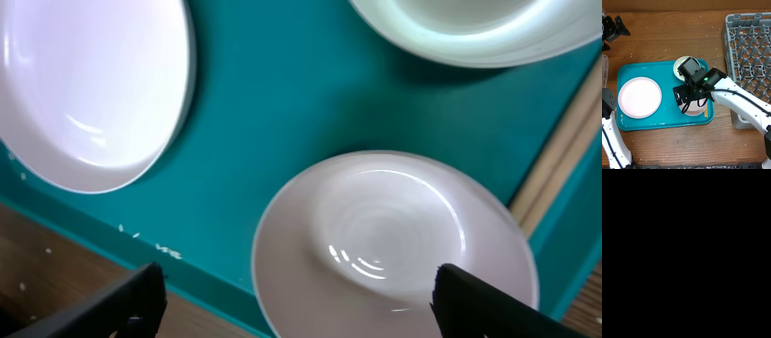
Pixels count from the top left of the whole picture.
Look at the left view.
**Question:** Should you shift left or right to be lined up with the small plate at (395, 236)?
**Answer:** right

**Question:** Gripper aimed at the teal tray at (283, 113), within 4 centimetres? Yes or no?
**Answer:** yes

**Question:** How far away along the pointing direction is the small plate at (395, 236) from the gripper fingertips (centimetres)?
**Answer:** 6.9 centimetres

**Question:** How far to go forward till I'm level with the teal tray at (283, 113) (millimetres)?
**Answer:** 104 millimetres

